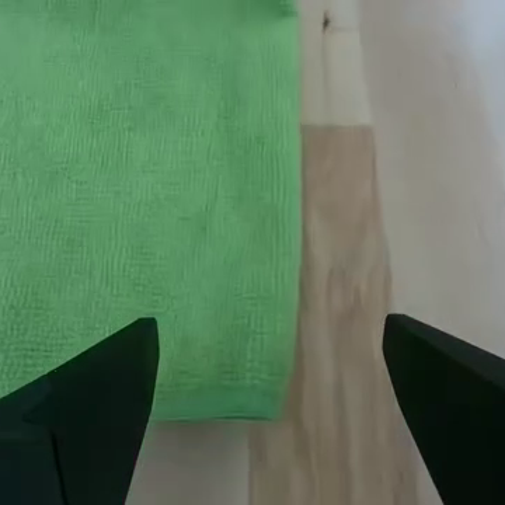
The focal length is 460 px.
1. Up or down relative to the camera picture to get the arm pointing at the green towel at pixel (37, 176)?
Needs to go up.
2. Where does the green towel sit, left or right, with respect to the gripper?
Left, as far as I can tell.
3. If we only count the gripper's forward direction, how far is the green towel from the fingertips? Round it.
5 cm in the pointing direction.
